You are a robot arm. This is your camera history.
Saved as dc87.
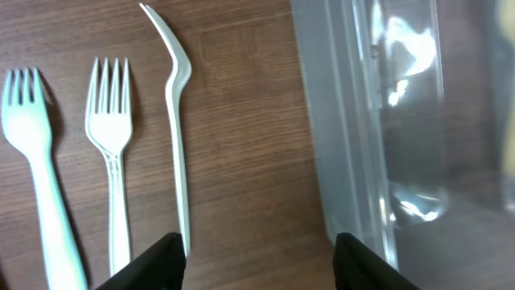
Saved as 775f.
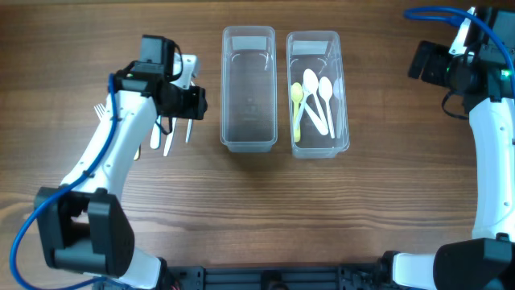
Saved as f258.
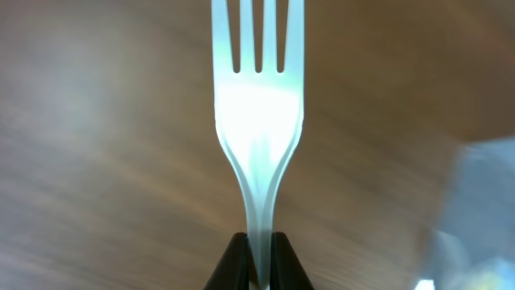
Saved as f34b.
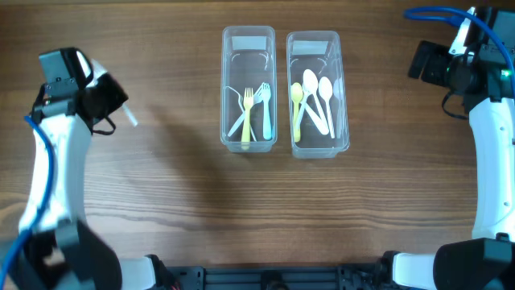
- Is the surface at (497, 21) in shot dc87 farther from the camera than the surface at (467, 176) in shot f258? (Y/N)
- N.
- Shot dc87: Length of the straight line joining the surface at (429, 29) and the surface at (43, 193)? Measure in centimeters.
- 30.3 cm.
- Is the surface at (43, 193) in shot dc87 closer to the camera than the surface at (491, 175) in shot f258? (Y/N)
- Y.
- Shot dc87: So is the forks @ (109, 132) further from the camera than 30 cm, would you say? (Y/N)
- N.
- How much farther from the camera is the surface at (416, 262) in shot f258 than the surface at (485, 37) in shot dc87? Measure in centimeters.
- 6.6 cm.
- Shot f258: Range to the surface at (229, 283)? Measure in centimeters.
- 6.2 cm.
